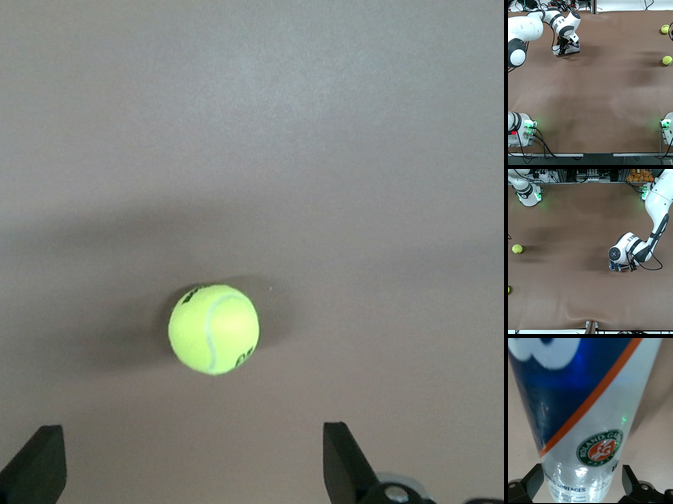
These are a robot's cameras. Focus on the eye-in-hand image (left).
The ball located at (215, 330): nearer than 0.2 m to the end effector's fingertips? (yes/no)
yes
